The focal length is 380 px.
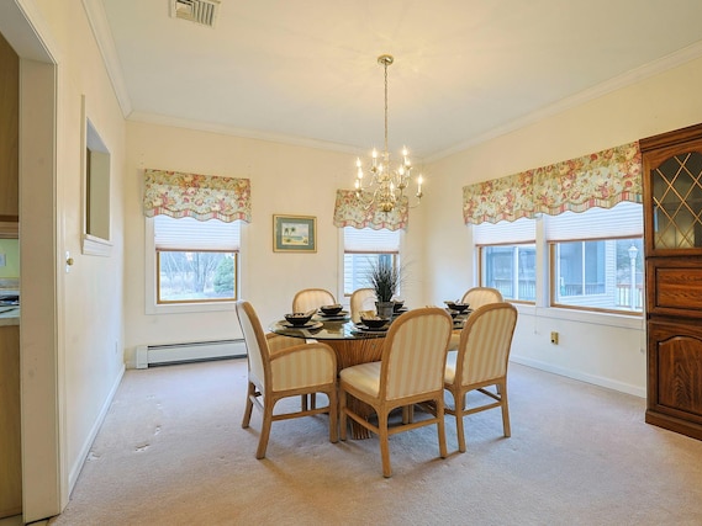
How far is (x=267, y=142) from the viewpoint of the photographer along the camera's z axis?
4724 millimetres

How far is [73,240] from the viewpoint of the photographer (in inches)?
82.2

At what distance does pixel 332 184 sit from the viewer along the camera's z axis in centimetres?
510

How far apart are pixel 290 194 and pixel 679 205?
12.5 ft

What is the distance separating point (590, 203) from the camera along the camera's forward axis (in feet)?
11.4

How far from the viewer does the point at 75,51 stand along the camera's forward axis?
2111 millimetres

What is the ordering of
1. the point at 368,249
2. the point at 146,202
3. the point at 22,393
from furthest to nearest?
1. the point at 368,249
2. the point at 146,202
3. the point at 22,393

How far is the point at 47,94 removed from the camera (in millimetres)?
1699

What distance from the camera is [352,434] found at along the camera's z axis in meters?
2.54

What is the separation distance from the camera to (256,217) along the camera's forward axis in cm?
466

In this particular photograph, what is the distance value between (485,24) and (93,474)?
3.62m

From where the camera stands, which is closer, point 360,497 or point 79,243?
point 360,497

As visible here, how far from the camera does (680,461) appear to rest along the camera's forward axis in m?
2.18

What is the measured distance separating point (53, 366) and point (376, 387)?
61.9 inches

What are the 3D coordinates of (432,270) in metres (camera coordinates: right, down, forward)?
(1.19, 0.11, 5.52)

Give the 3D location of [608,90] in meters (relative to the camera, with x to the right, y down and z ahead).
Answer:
(2.30, -1.54, 3.35)

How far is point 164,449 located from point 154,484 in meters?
0.40

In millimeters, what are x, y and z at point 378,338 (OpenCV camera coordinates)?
(167, 463, 2327)

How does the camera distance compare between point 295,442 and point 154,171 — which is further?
point 154,171

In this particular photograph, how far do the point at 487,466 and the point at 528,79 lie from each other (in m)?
3.08

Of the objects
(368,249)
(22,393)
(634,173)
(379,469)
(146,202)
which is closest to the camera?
(22,393)

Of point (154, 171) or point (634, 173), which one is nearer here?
point (634, 173)

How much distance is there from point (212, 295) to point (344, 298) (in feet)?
5.58
